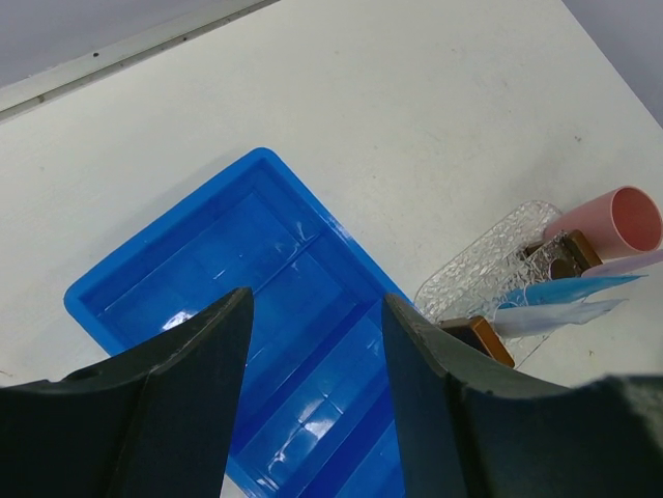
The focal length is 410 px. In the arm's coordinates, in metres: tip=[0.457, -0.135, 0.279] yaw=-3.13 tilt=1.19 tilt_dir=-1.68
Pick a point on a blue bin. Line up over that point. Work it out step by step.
Blue bin: at (314, 435)
Where the gripper would land: (243, 344)
Error right in the image ≈ 0.072 m
Error up in the image ≈ -0.083 m
Image right, in the arm's axes = (cos(yaw), sin(yaw)) = (cos(-3.13), sin(-3.13)) = (-1.000, -0.012)
Image up, in the arm's axes = (-sin(yaw), cos(yaw)) = (0.012, -1.000)
Move = error right × image right + error up × image up = 0.072 × (-1.000, -0.012) + (-0.083) × (0.012, -1.000) = (-0.073, 0.082) m
New position = tip + move = (0.457, -0.135) + (-0.073, 0.082) = (0.384, -0.053) m
Distance to move = √((-0.073)² + 0.082²) = 0.110 m
Already lined up (within 0.02 m)? 0.110 ≥ 0.02, so no
